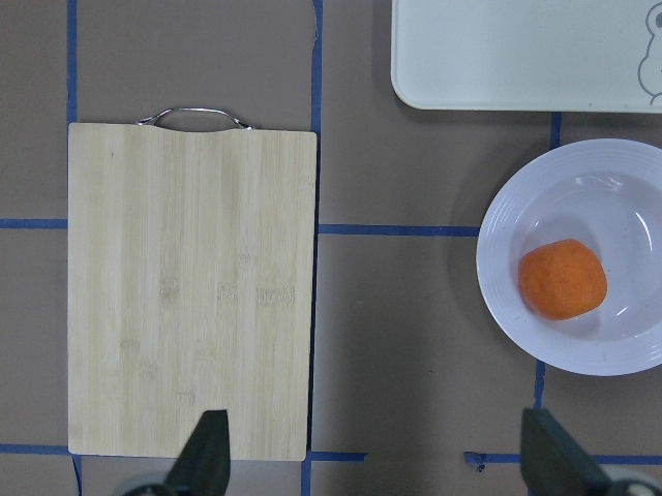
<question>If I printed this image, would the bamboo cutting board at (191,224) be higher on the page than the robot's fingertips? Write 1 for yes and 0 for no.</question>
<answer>1</answer>
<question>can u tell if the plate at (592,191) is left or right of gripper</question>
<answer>right</answer>
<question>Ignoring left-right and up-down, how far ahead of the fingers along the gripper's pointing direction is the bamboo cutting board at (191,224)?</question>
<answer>31.2cm</answer>
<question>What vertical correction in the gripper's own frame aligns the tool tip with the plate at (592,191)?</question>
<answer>up 7.9cm</answer>
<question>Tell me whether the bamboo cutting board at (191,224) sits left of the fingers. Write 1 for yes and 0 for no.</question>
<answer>1</answer>
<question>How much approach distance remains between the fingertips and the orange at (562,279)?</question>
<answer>29.3cm</answer>
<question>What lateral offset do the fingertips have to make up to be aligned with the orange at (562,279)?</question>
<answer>right 20.0cm</answer>
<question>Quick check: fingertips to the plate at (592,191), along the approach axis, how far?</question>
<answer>32.0cm</answer>
